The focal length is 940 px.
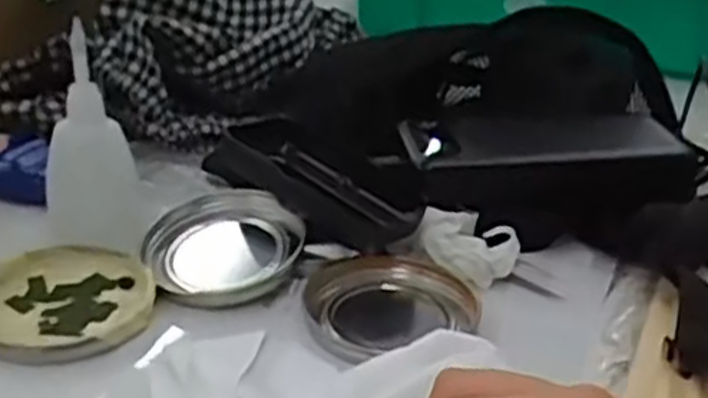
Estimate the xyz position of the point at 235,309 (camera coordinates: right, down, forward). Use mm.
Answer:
(-54, 50, 426)

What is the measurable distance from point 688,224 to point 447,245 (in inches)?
4.87

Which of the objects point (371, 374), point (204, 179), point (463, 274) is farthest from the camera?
point (204, 179)

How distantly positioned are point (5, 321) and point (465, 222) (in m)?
0.219

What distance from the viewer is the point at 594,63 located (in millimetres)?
575

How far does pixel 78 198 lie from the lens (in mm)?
462

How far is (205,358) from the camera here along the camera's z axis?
0.380 meters

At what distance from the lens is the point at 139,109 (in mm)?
545

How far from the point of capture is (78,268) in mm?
444

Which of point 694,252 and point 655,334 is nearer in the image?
point 655,334

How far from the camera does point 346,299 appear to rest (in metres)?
0.441

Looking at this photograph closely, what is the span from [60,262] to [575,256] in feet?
0.832

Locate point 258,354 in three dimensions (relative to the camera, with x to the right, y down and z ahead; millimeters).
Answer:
(-40, 65, 391)

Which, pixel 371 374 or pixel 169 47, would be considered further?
pixel 169 47

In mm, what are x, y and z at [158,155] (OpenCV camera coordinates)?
(-115, -26, 555)

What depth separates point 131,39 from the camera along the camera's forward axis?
0.537 m

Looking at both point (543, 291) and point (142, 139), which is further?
point (142, 139)

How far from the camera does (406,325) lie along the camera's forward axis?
17.13 inches

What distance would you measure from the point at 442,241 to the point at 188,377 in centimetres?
14.8

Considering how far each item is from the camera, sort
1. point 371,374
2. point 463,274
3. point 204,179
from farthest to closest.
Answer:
point 204,179
point 463,274
point 371,374

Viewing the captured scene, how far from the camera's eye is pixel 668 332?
1.333 ft

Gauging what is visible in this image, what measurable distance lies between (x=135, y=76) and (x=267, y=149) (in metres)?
0.091

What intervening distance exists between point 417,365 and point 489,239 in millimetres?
114
